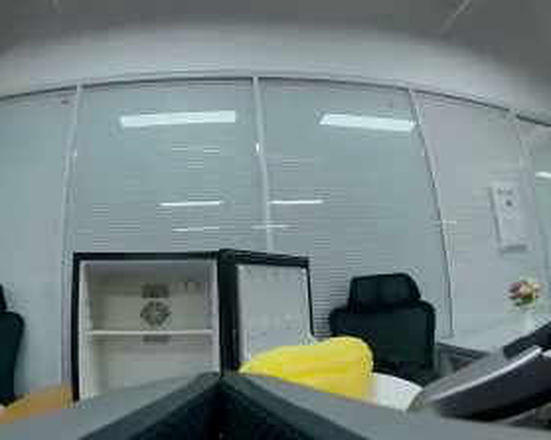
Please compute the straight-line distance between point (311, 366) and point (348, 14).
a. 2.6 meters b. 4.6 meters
a. 2.6 meters
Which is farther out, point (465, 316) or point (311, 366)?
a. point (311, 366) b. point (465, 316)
b. point (465, 316)
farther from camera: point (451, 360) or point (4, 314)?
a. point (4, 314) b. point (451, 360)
b. point (451, 360)
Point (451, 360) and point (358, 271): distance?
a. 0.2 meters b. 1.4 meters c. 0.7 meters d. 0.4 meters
c. 0.7 meters
